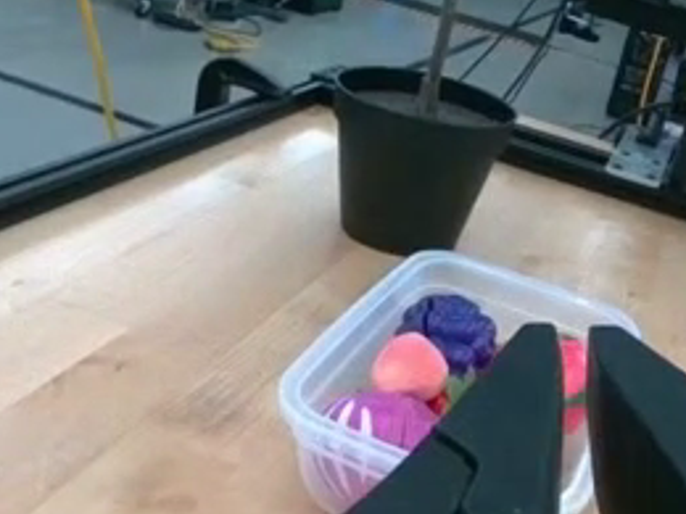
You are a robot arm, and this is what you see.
(1) how much behind point (629, 438) is point (373, 27)
Solution: ~187.8 inches
(2) From where this photo was taken, how far away is point (399, 320)?
Solution: ~16.3 inches
(3) Identify the one closer to the camera: point (658, 212) or point (536, 425).
Solution: point (536, 425)
(4) Roughly how far is point (468, 330) from point (536, 425) in the actual scene?
Solution: ~12.8 inches
